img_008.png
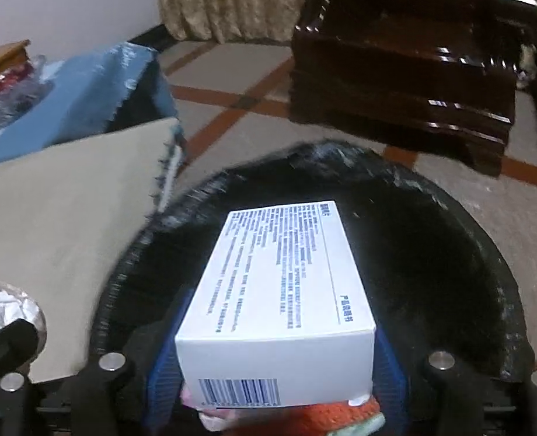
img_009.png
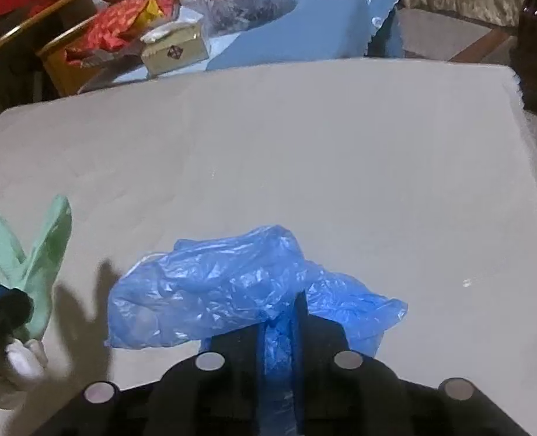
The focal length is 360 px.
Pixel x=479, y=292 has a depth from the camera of 21.5 centimetres.
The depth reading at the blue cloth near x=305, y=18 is 63.8 centimetres.
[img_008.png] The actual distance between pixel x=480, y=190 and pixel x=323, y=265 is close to 107.1 centimetres.
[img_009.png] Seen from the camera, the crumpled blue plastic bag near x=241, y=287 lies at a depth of 10.5 centimetres.
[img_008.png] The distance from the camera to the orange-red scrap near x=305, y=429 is 28.6 centimetres.
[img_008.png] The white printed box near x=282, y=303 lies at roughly 10.2 centimetres from the camera.
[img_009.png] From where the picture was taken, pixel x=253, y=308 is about 10.2 centimetres away.
